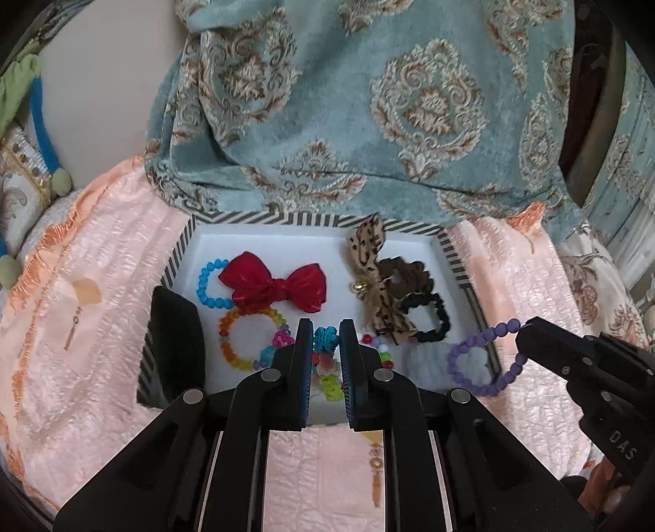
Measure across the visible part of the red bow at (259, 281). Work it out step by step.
Actual size ~ 10.7 cm
Edges: (221, 281), (325, 283)
Size in pixels = sqrt((325 - 221)**2 + (283 - 281)**2) = 104 px
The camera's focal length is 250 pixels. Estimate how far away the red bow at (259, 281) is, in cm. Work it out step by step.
Distance = focal length * actual size / size in pixels = 250 * 10.7 / 104 = 25.7 cm
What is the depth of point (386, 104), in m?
0.32
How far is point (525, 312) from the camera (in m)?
0.29
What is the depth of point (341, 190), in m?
0.36
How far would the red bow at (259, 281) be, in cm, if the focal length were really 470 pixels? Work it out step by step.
Distance = focal length * actual size / size in pixels = 470 * 10.7 / 104 = 48.4 cm
